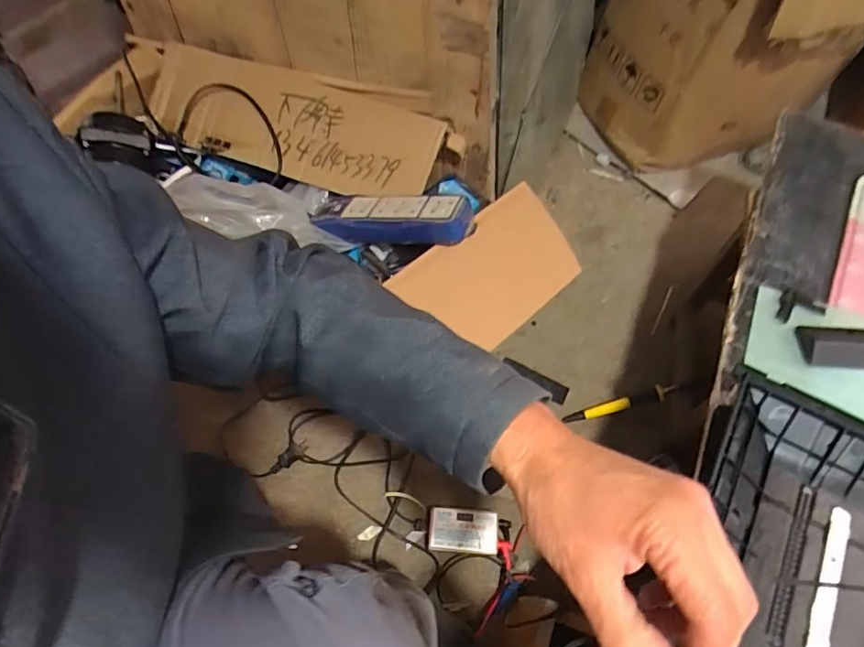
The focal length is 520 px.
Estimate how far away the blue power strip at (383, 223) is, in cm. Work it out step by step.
Edges: (311, 220), (473, 220)
Real size ≈ 19.2 cm
Size in the image = 473 − 311 = 162 px
Depth = focal length × real size / size in the image = 520 × 19.2 / 162 = 61.6 cm
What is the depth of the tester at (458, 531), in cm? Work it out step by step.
Edges: (427, 528), (498, 534)
Real size ≈ 9.9 cm
Size in the image = √((498 − 427)² + (534 − 528)²) = 71 px
Depth = focal length × real size / size in the image = 520 × 9.9 / 71 = 72.5 cm
